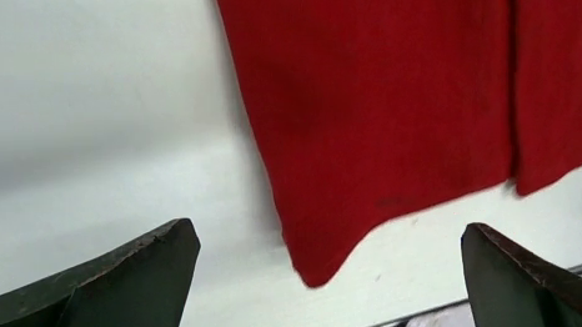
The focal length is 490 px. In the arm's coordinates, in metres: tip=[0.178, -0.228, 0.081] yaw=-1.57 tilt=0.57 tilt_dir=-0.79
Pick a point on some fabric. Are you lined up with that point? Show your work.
Fabric: pixel (446, 35)
Spot straight below the gripper: (268, 152)
Error right in the picture ~ 0.079 m
Error up in the picture ~ 0.040 m
Picture right, in the arm's axes = (cos(yaw), sin(yaw)) = (cos(-1.57), sin(-1.57)) = (0.001, -1.000)
Picture up, in the arm's axes = (-sin(yaw), cos(yaw)) = (1.000, 0.001)
Move = error right * picture right + error up * picture up = 0.079 * (0.001, -1.000) + 0.040 * (1.000, 0.001) = (0.040, -0.079) m
New position = tip + move = (0.178, -0.228) + (0.040, -0.079) = (0.218, -0.307) m
Distance to move = sqrt(0.040**2 + (-0.079)**2) = 0.089 m
Lined up (within 0.02 m)? 0.089 >= 0.02, so no
